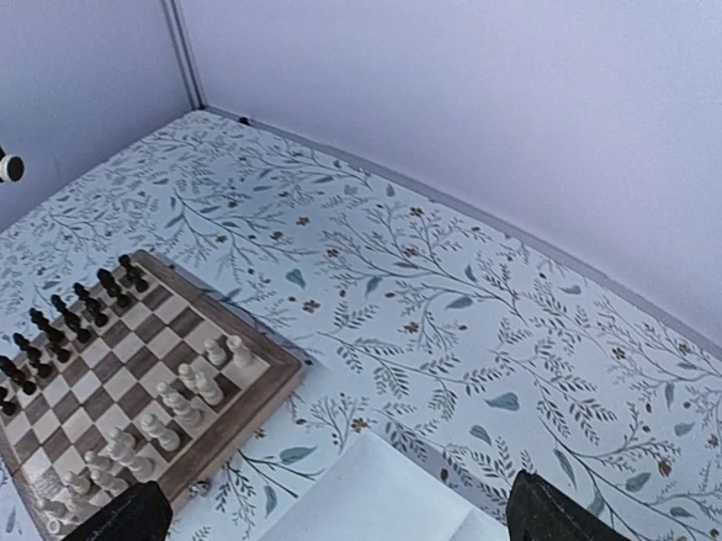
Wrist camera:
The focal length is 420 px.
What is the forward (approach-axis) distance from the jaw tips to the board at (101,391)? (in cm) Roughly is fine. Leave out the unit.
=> 23
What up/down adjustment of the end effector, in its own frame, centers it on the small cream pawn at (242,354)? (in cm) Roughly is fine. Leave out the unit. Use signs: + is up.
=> -12
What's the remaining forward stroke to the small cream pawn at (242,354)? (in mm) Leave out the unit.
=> 247
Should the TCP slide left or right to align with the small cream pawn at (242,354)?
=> left
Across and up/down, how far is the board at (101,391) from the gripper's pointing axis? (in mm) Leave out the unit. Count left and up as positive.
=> (224, -155)
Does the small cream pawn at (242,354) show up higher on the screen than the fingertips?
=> yes
